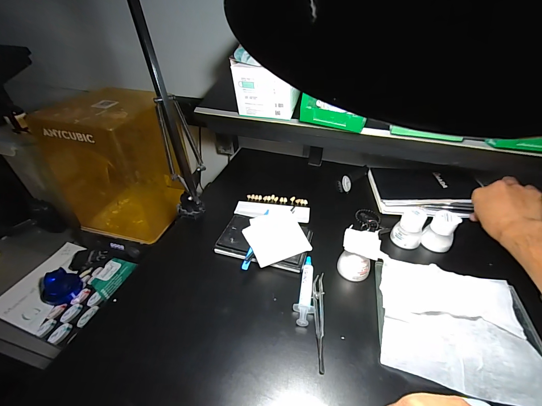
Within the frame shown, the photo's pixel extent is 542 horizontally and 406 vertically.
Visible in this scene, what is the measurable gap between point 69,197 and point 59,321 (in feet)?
1.112

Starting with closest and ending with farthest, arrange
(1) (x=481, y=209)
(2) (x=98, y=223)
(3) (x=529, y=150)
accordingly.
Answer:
1. (3) (x=529, y=150)
2. (1) (x=481, y=209)
3. (2) (x=98, y=223)

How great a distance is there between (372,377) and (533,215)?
1.054 ft

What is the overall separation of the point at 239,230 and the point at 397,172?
407mm

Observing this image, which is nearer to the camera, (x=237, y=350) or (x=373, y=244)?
(x=237, y=350)

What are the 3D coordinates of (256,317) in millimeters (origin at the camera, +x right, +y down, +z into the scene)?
(-20, 163, 384)

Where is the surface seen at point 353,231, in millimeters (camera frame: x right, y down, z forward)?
(130, 45, 426)

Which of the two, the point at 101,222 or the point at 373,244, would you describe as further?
the point at 101,222

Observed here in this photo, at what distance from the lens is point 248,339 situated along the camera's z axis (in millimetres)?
360

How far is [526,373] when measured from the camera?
0.309 metres

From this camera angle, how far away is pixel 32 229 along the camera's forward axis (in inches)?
31.03

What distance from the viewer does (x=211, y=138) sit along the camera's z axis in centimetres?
78.5

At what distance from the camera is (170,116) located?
0.446 metres

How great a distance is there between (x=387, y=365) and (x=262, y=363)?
151 millimetres

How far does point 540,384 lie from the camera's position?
0.998 feet

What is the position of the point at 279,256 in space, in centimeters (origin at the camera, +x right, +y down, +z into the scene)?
(1.3, 8.7, 44.4)

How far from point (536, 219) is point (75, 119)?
757 millimetres

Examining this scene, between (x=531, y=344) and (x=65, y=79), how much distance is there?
121.4 centimetres

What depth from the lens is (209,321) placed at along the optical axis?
373 mm

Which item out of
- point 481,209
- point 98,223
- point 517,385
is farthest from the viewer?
point 98,223

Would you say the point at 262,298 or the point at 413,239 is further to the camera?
the point at 413,239

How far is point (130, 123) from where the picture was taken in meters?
0.517

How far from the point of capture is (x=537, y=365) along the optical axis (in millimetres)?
315
